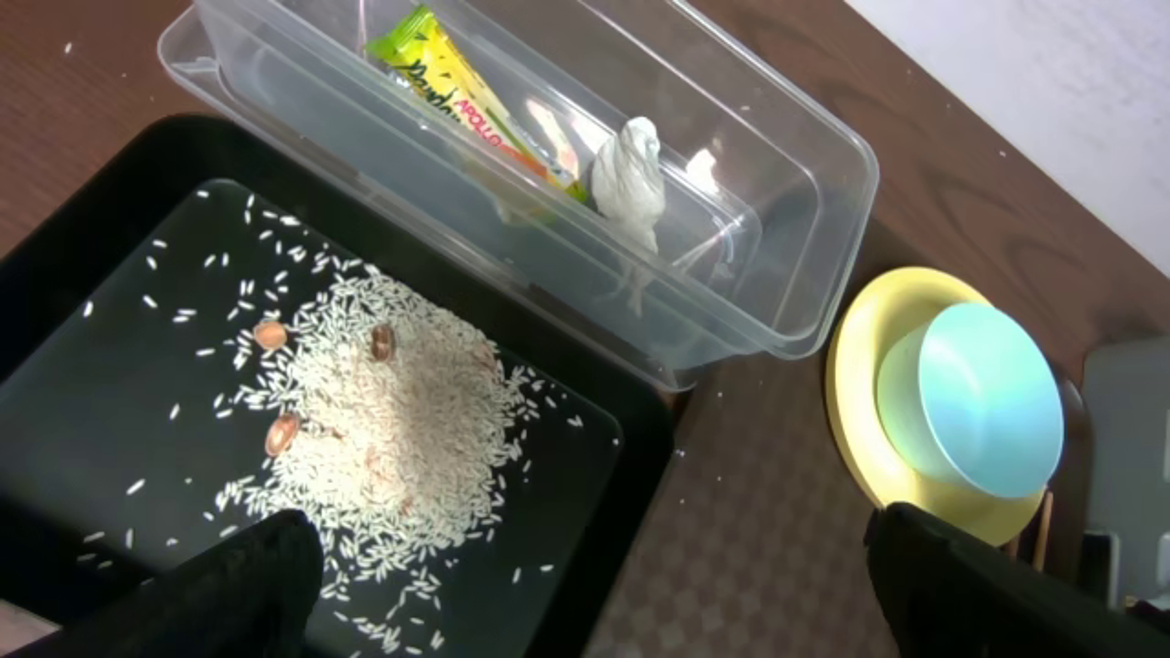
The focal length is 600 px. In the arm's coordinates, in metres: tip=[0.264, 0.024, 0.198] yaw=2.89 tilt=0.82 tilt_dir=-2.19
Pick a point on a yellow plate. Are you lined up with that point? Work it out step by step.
Yellow plate: at (904, 298)
Spot straight below the gripper: (429, 523)
Offset right in the picture ≈ 0.316 m
Offset up in the picture ≈ 0.156 m
Picture right, in the arm's axes = (cos(yaw), sin(yaw)) = (cos(2.89), sin(2.89)) = (-0.969, 0.249)
Picture up, in the arm's axes = (-sin(yaw), cos(yaw)) = (-0.249, -0.969)
Move = offset right * picture right + offset up * picture up = 0.316 * (-0.969, 0.249) + 0.156 * (-0.249, -0.969) = (-0.345, -0.072) m
New position = tip + move = (0.264, 0.024) + (-0.345, -0.072) = (-0.081, -0.048) m
Distance to move = sqrt((-0.345)^2 + (-0.072)^2) = 0.352 m
Lined up (within 0.02 m)? 0.352 >= 0.02, so no
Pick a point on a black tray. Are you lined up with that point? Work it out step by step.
Black tray: at (99, 371)
Spot straight below the gripper: (429, 523)
Offset right in the picture ≈ -0.145 m
Offset up in the picture ≈ 0.061 m
Picture right, in the arm's axes = (cos(yaw), sin(yaw)) = (cos(2.89), sin(2.89)) = (-0.969, 0.249)
Picture up, in the arm's axes = (-sin(yaw), cos(yaw)) = (-0.249, -0.969)
Move = offset right * picture right + offset up * picture up = -0.145 * (-0.969, 0.249) + 0.061 * (-0.249, -0.969) = (0.125, -0.095) m
New position = tip + move = (0.264, 0.024) + (0.125, -0.095) = (0.389, -0.071) m
Distance to move = sqrt(0.125^2 + (-0.095)^2) = 0.157 m
Lined up (within 0.02 m)? 0.157 >= 0.02, so no
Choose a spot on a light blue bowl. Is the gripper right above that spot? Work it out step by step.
Light blue bowl: at (969, 399)
Spot straight below the gripper: (429, 523)
Offset right in the picture ≈ 0.352 m
Offset up in the picture ≈ 0.083 m
Picture right, in the arm's axes = (cos(yaw), sin(yaw)) = (cos(2.89), sin(2.89)) = (-0.969, 0.249)
Picture up, in the arm's axes = (-sin(yaw), cos(yaw)) = (-0.249, -0.969)
Move = offset right * picture right + offset up * picture up = 0.352 * (-0.969, 0.249) + 0.083 * (-0.249, -0.969) = (-0.362, 0.007) m
New position = tip + move = (0.264, 0.024) + (-0.362, 0.007) = (-0.098, 0.031) m
Distance to move = sqrt((-0.362)^2 + 0.007^2) = 0.362 m
Lined up (within 0.02 m)? 0.362 >= 0.02, so no
